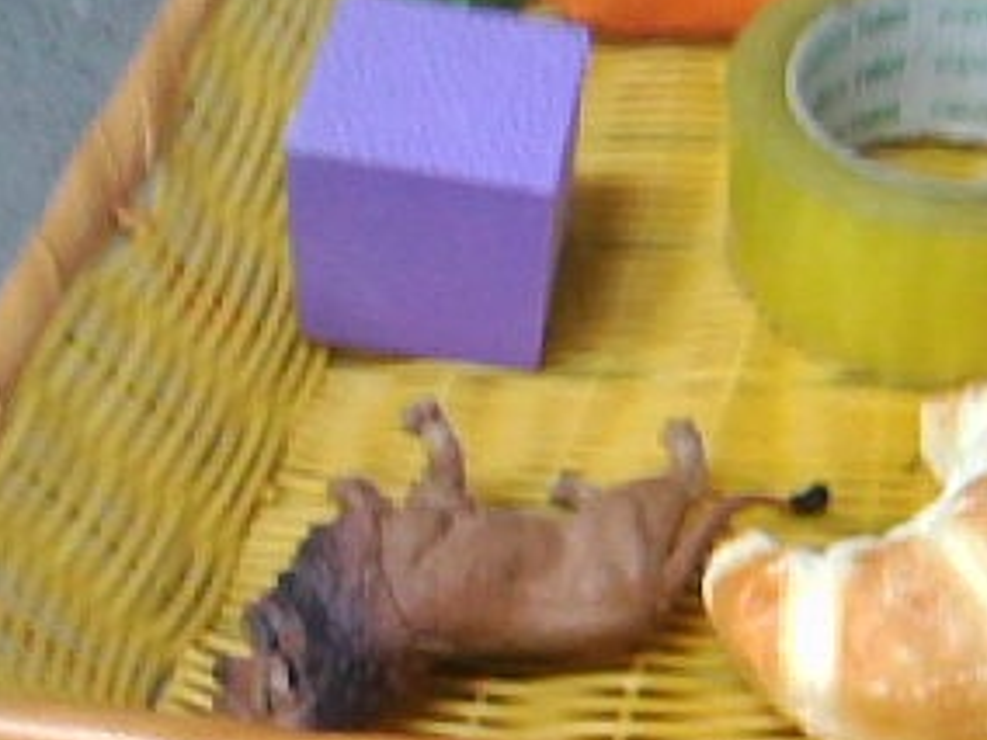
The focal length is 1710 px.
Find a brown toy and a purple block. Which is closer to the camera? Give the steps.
Brown toy: at (436, 578), depth ~ 33.3 cm
Purple block: at (436, 126), depth ~ 37.7 cm
Compare the depths: 33.3 < 37.7
Closer to the camera: brown toy
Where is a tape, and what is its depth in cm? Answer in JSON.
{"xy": [915, 276], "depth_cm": 38.1}
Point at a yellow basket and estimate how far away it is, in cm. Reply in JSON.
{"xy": [137, 439], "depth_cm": 36.3}
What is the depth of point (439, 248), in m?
0.384
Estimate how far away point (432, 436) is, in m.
0.358
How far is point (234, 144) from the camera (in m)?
0.423
